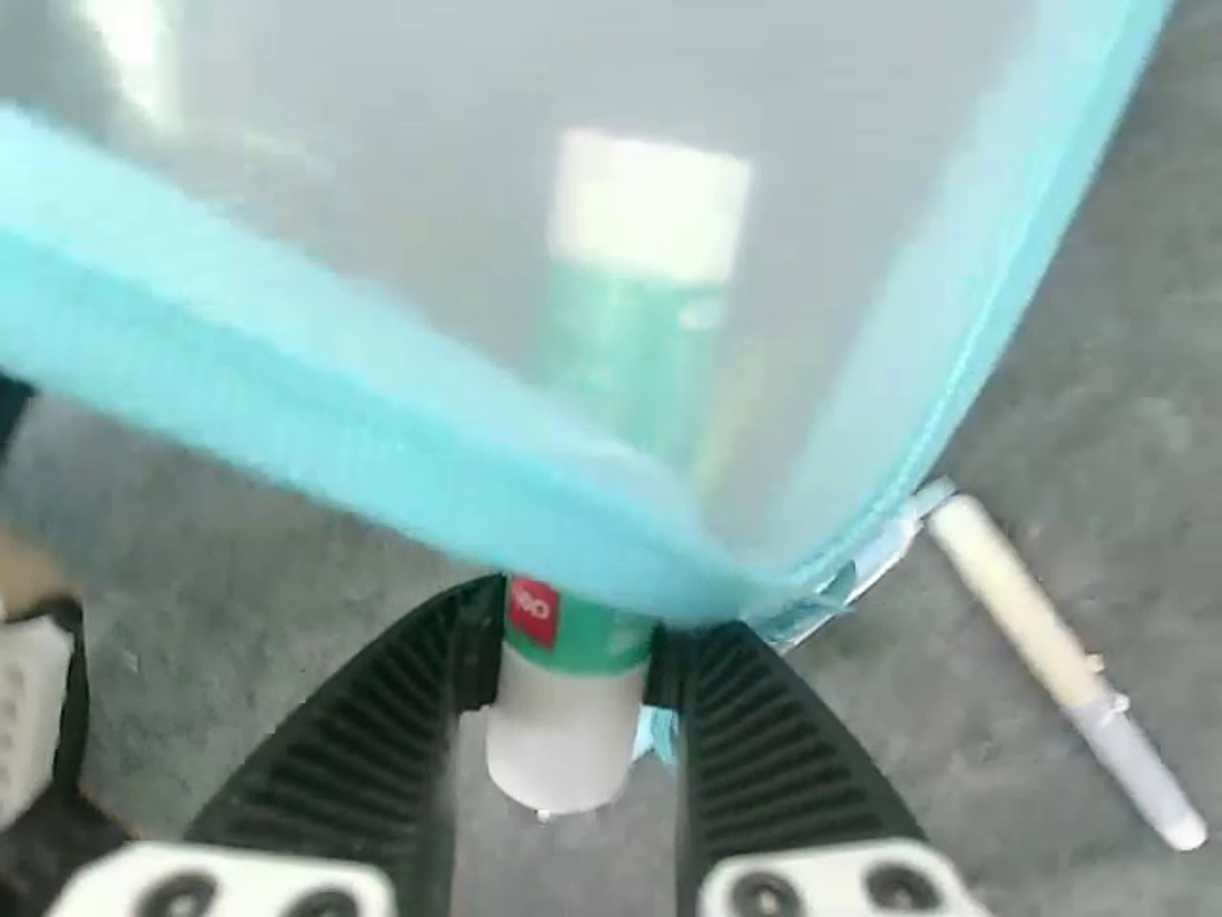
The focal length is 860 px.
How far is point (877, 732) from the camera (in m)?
0.246
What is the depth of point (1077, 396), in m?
0.214
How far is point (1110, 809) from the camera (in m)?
0.256
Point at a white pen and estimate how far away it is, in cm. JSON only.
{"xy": [965, 533], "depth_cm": 22.3}
